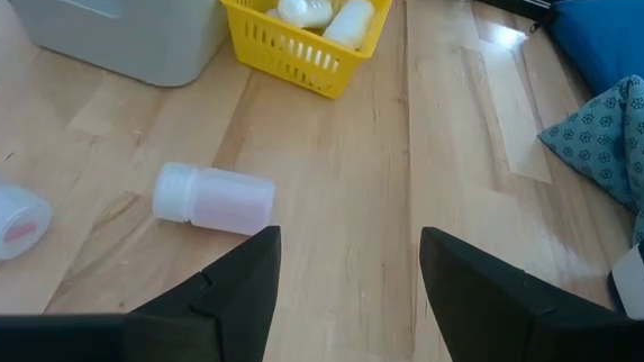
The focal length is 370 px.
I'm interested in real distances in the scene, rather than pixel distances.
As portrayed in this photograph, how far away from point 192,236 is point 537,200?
26.5 centimetres

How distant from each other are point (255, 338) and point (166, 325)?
0.138 feet

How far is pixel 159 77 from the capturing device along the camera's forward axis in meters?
0.251

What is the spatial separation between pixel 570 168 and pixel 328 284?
0.263 meters

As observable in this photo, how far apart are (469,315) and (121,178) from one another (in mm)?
206

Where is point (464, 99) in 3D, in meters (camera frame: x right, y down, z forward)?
(0.138, -0.079, 0.348)

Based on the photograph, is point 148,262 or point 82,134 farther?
point 82,134

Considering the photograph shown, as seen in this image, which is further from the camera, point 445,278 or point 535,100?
point 535,100

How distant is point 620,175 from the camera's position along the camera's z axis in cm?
30.3

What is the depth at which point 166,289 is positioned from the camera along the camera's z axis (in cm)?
18.8

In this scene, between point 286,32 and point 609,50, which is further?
point 609,50

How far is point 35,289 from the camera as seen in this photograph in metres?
0.173

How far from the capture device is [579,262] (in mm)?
267

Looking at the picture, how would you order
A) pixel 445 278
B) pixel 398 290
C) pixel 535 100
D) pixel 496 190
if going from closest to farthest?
pixel 445 278 → pixel 398 290 → pixel 496 190 → pixel 535 100

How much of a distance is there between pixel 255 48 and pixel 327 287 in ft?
0.605

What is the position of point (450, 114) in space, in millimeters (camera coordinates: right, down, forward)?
(117, -61, 329)

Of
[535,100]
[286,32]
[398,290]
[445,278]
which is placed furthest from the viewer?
[535,100]

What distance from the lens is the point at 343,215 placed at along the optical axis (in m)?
0.239

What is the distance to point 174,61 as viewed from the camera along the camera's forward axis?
243 mm

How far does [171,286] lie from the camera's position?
0.621 feet

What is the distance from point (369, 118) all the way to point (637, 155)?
0.703ft

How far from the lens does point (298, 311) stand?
0.649 feet

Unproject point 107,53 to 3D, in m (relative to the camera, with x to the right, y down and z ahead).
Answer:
(-0.147, -0.087, 0.245)
